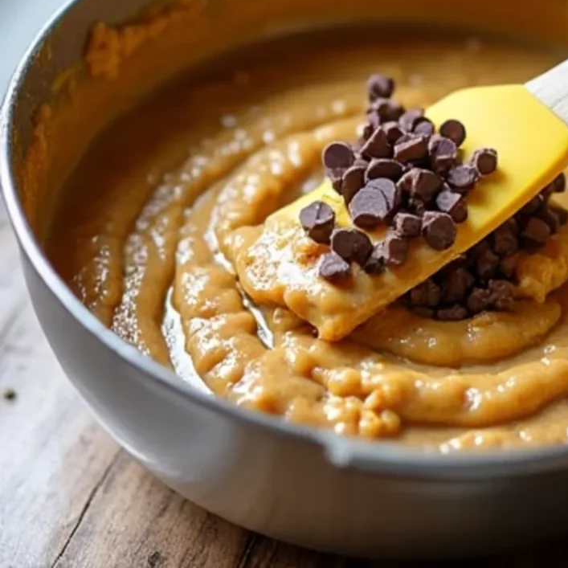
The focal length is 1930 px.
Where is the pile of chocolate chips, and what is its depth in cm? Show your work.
Position in the image: (395, 186)
Edge pixels: (320, 275), (447, 120)
Apparent span = √((447 − 320)² + (275 − 120)²) = 200 px
Physical span ≈ 5.0 cm
Depth = focal length × physical span / apparent span = 1930 × 5.0 / 200 = 48.2 cm
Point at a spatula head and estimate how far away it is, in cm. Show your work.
Position in the image: (486, 209)
Edge pixels: (286, 304), (557, 117)
Apparent span = √((557 − 286)² + (304 − 117)²) = 329 px
Physical span ≈ 8.4 cm
Depth = focal length × physical span / apparent span = 1930 × 8.4 / 329 = 49.3 cm
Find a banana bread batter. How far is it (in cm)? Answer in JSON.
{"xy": [402, 364], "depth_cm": 47.8}
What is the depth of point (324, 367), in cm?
47.3
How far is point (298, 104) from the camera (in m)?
0.560
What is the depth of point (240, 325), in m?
0.485
